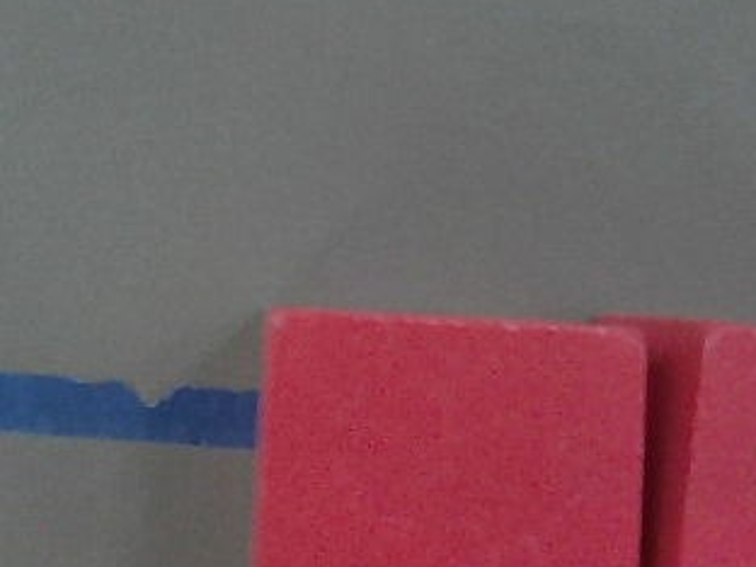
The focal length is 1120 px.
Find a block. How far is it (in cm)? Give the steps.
Location: (454, 461)
Endpoints: (259, 510), (639, 526)
Apparent size = sqrt((639 - 259)^2 + (526 - 510)^2) = 380 px
True size: about 5.0 cm
Distance = focal length * true size / apparent size = 1120 * 5.0 / 380 = 14.7 cm
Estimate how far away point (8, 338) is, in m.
0.191
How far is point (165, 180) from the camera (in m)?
0.195
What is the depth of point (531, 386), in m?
0.150
